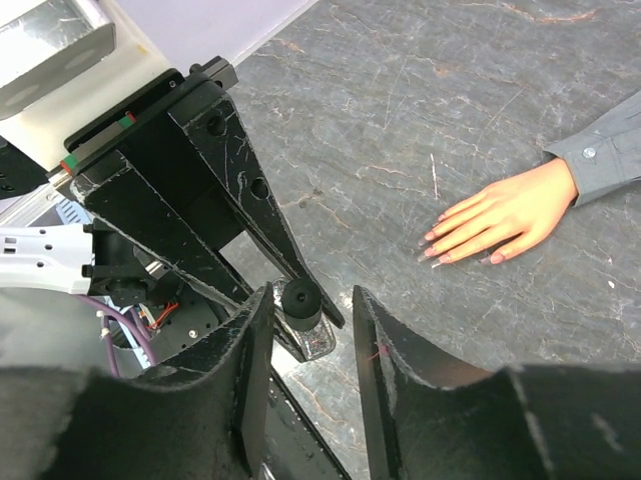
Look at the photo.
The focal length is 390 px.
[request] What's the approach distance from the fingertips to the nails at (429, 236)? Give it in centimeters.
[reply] approx. 22.8 cm
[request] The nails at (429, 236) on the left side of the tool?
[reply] no
